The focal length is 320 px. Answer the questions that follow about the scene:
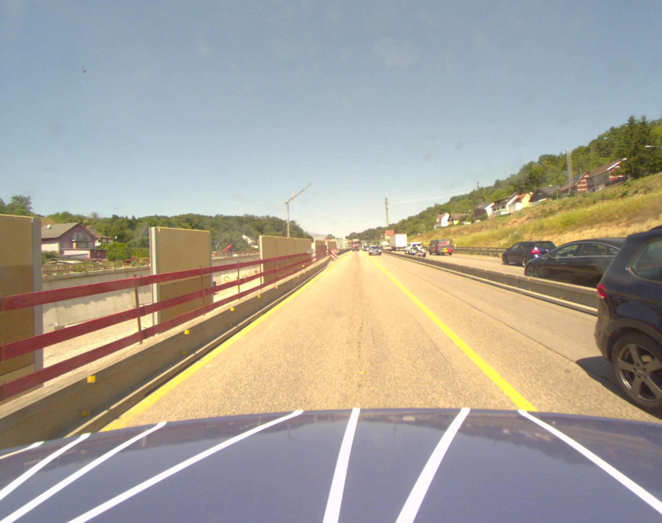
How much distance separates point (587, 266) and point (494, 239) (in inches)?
1658

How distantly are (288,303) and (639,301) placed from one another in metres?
8.01

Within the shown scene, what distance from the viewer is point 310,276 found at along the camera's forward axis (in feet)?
50.5

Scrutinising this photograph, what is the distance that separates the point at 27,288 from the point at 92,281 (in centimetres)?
3526

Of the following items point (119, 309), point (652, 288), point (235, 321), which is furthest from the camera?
point (119, 309)

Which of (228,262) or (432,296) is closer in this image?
(432,296)

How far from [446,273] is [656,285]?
43.9 feet

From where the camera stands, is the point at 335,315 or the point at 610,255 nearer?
the point at 610,255

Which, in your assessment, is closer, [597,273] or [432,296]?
[597,273]

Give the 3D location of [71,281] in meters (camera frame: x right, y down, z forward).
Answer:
(-26.73, 2.01, 36.20)

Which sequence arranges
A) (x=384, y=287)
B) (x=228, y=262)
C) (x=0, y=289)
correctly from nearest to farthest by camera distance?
(x=0, y=289)
(x=384, y=287)
(x=228, y=262)

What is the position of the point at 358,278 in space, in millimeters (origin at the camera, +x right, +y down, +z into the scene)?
(1436, 807, 15971)

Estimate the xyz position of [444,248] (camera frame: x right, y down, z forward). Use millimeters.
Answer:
(13051, -1465, 35633)

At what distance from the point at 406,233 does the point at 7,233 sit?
68657 mm

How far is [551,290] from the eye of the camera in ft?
12.4

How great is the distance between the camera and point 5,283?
839 centimetres

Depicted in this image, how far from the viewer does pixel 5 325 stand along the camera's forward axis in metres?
3.54

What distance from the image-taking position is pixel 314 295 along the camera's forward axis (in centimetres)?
1098

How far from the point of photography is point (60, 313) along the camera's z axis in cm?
412

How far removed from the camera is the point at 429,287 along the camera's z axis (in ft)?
38.1

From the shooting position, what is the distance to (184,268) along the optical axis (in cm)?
1616

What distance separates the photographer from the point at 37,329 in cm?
915

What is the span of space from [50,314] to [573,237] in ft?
105
